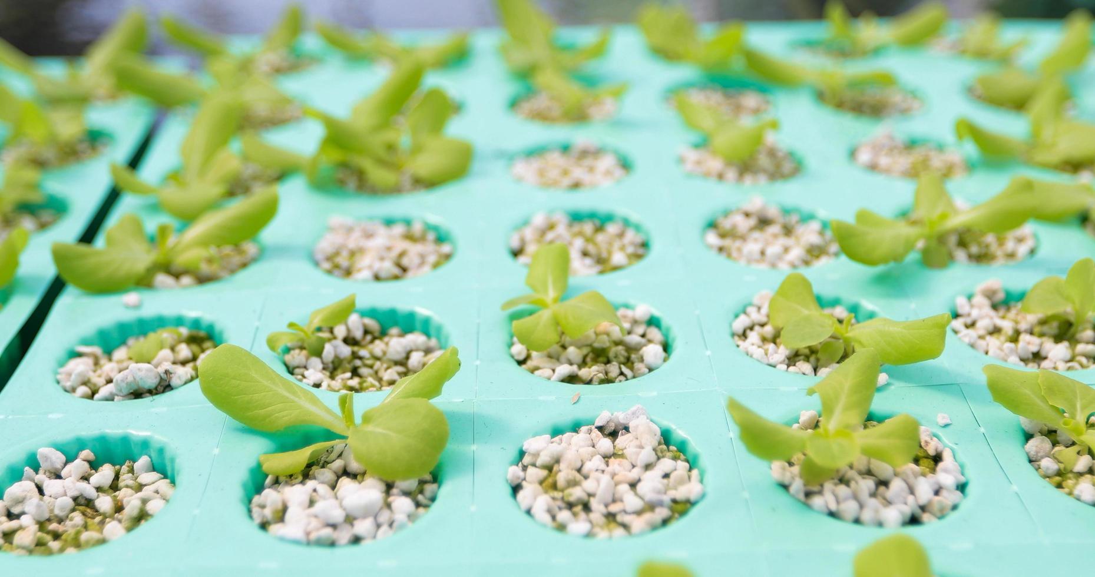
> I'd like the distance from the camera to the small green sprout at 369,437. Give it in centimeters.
The camera is 32.4 cm from the small green sprout at 369,437.
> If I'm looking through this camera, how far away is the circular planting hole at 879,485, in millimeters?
Maybe 331 mm.
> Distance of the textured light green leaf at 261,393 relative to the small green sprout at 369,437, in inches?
Approximately 1.3 in.
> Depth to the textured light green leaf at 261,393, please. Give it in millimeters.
338 mm or so.
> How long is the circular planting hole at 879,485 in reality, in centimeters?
Best guess, 4.5 cm.
